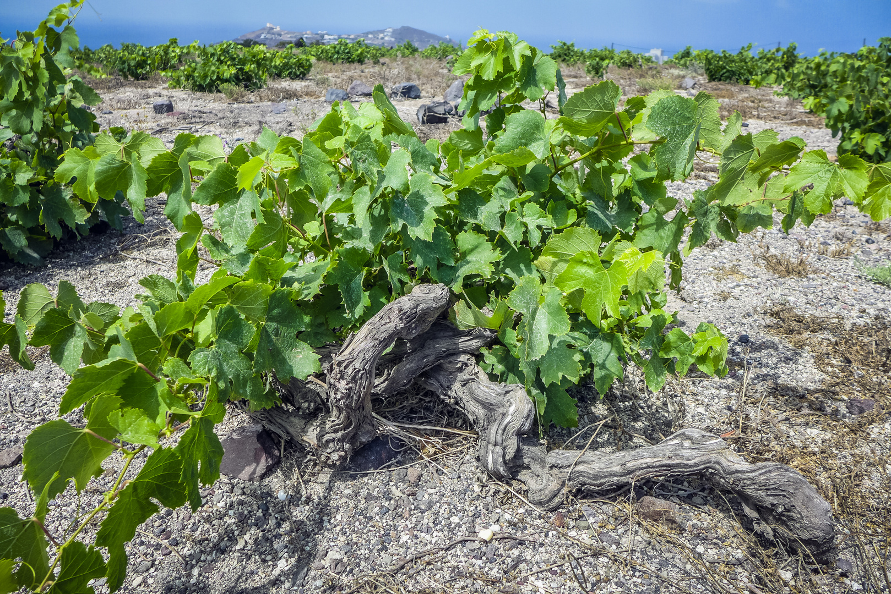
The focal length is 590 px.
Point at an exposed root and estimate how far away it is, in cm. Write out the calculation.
Location: (515, 418)
Endpoints: (292, 383), (831, 516)
Size in the image = √((831 − 292)² + (516 − 383)²) = 555 px
Actual size ≈ 86.4 cm
Depth = focal length × actual size / size in the image = 590 × 86.4 / 555 = 91.8 cm
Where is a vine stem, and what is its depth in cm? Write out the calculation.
Location: (606, 147)
Endpoints: (552, 175), (663, 138)
Size in the image = √((663 − 552)² + (175 − 138)²) = 117 px
Actual size ≈ 16.1 cm
Depth = focal length × actual size / size in the image = 590 × 16.1 / 117 = 81.2 cm
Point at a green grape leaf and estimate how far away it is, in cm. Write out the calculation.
Location: (201, 451)
Endpoints: (191, 509), (212, 391)
Size in the image = √((212 − 191)² + (509 − 391)²) = 120 px
Actual size ≈ 13.8 cm
Depth = focal length × actual size / size in the image = 590 × 13.8 / 120 = 67.8 cm
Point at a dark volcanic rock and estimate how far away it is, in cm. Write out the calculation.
Location: (249, 453)
Endpoints: (221, 472), (270, 437)
Size in the image = √((270 − 221)² + (472 − 437)²) = 60 px
Actual size ≈ 10.1 cm
Depth = focal length × actual size / size in the image = 590 × 10.1 / 60 = 99.3 cm
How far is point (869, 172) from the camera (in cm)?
74.4
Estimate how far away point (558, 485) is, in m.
0.923
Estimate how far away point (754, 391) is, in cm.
118.8
